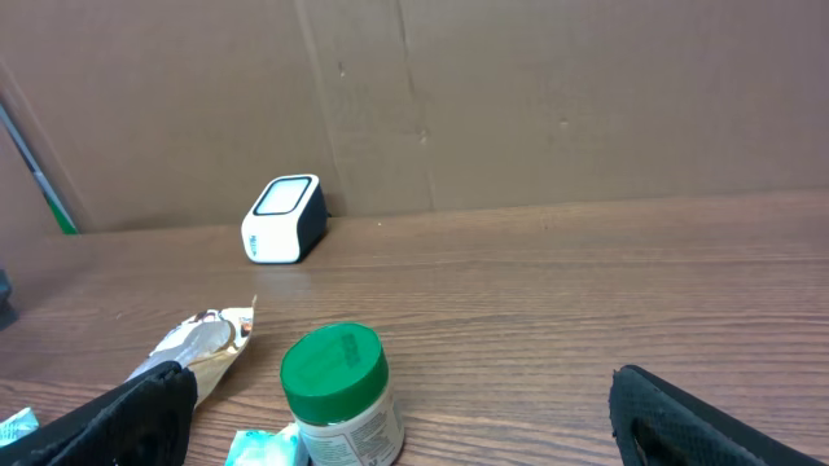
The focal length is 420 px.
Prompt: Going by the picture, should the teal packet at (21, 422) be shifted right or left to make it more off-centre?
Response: left

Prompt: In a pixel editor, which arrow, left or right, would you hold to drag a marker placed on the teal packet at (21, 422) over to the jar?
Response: right

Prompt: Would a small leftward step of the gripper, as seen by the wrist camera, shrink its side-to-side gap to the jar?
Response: yes

